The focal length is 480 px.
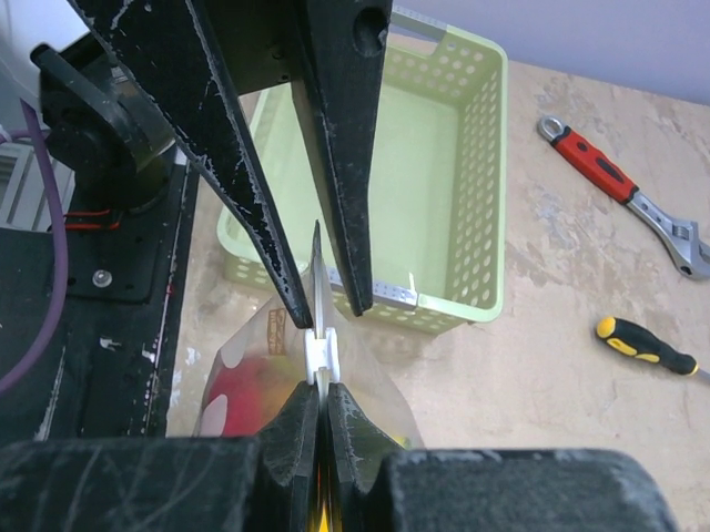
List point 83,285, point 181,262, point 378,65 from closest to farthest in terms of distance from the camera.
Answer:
point 378,65 < point 83,285 < point 181,262

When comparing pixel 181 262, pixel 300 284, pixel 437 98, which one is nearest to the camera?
pixel 300 284

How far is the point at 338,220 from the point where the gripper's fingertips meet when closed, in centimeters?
5.4

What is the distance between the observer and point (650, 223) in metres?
0.555

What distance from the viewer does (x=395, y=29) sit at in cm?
48.4

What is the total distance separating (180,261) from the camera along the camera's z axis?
38.2cm

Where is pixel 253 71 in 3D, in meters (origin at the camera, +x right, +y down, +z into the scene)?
(-0.031, -0.059, 0.145)

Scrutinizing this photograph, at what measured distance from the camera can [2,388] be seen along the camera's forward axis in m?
0.267

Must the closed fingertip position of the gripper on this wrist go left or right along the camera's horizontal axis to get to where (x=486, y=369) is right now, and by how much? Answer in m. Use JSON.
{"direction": "right", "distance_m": 0.123}

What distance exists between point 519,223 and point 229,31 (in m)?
0.433

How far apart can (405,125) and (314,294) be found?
1.333 ft

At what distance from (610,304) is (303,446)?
0.487 meters

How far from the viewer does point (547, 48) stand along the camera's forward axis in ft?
2.075

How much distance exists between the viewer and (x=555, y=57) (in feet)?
2.120

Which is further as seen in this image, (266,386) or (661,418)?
(661,418)

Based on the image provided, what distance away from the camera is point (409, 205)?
0.473 meters

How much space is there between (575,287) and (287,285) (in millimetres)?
431

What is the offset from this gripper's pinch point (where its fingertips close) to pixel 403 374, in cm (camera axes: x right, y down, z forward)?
(4.9, 5.1, 25.4)

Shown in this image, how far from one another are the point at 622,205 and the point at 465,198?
0.226 m

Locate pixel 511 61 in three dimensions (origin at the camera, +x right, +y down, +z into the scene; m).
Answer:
(0.197, -0.258, 0.617)

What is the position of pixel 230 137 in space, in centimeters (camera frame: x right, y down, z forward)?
(-2.8, -2.9, 10.6)

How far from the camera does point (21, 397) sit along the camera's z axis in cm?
30.4

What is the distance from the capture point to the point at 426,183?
491 millimetres

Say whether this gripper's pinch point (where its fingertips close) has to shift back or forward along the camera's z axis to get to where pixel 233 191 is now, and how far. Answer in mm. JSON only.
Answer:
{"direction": "back", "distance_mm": 33}

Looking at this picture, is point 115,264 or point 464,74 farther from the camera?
point 464,74

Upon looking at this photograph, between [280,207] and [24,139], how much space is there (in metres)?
0.215

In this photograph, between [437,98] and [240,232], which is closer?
[240,232]
